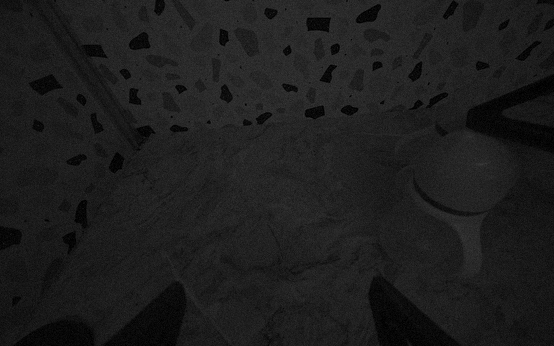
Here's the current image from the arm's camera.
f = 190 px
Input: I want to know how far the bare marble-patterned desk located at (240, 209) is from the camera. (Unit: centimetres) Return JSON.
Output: {"estimate_cm": 35.7}
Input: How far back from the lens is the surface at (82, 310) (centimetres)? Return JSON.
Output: {"estimate_cm": 26.8}
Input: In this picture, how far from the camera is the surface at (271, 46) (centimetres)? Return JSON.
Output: {"estimate_cm": 44.6}
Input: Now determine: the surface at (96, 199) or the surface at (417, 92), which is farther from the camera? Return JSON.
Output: {"estimate": "surface at (417, 92)"}
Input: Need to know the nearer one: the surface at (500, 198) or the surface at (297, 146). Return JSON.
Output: {"estimate": "surface at (500, 198)"}
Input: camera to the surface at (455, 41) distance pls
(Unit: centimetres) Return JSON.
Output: {"estimate_cm": 46.0}
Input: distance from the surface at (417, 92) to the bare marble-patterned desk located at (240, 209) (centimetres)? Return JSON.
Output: {"estimate_cm": 57.4}
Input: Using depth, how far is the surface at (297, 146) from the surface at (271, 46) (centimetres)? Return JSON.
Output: {"estimate_cm": 22.3}
